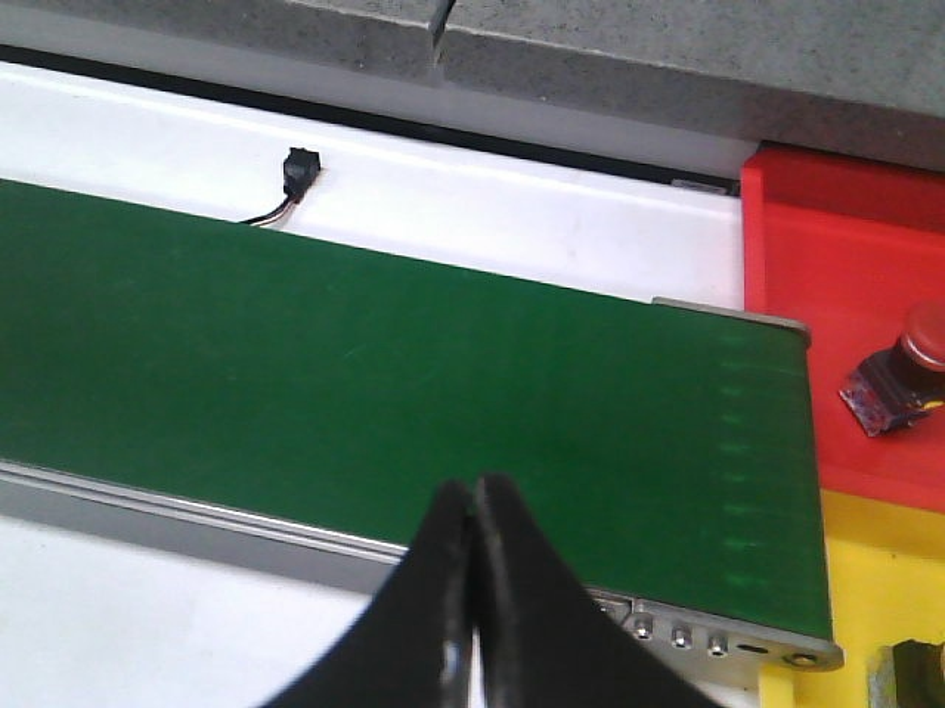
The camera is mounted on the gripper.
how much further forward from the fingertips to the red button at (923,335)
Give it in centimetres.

Around 23.6 cm to go.

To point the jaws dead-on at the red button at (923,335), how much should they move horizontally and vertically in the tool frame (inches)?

Move the gripper 8.5 in right and 2.1 in down.

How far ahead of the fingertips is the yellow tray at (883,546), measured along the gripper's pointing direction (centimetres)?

Still 20.9 cm.

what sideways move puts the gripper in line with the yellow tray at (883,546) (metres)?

Approximately 0.203 m right.

